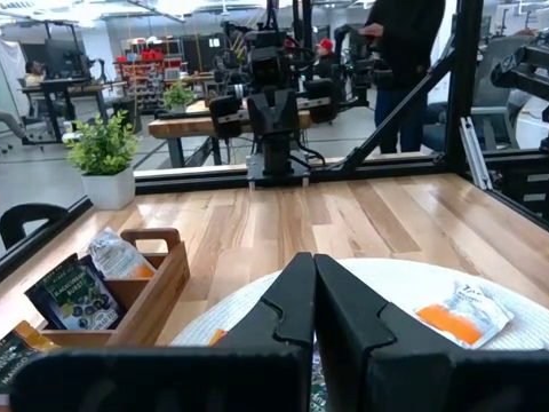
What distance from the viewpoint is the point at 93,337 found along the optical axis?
30.4 centimetres

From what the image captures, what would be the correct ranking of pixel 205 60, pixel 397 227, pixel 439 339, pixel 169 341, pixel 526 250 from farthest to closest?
pixel 205 60
pixel 397 227
pixel 526 250
pixel 169 341
pixel 439 339

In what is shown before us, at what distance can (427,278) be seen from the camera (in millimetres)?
411

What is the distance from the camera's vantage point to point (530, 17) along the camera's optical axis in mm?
2825

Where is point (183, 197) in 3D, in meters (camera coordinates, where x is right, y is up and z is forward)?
(-0.180, 0.017, 0.744)

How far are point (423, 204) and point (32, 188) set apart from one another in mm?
3738

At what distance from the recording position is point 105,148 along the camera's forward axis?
670mm

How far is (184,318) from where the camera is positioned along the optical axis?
39.6cm

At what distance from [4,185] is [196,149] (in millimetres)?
2671

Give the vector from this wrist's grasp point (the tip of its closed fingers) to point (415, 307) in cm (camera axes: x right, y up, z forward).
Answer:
(12.8, -8.1, 25.6)

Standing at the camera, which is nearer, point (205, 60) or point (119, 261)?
point (119, 261)

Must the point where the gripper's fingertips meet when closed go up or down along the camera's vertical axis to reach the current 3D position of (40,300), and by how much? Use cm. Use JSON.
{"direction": "down", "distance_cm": 5.9}

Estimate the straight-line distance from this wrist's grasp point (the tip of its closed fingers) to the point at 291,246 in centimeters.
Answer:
41.7

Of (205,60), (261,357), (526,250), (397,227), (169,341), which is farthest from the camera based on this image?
(205,60)

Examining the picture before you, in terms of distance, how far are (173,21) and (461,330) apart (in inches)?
175.49

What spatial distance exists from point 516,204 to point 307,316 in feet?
2.076

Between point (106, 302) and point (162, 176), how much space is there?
0.481 metres

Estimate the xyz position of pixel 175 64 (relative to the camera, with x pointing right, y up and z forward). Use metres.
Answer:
(-1.059, 1.516, 4.008)

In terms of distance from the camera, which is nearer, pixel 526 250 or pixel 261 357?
pixel 261 357

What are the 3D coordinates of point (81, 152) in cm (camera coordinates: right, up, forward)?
(-33.8, 9.3, 65.8)

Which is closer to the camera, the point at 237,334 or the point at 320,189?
the point at 237,334

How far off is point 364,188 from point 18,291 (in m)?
0.567

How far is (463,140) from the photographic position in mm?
706

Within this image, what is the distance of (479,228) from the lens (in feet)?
1.723

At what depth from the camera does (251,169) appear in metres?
0.778

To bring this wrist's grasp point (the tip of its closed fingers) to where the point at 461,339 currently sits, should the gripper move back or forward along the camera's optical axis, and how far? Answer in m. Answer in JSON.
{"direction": "forward", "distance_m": 0.196}

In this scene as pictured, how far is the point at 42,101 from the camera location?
14.116 feet
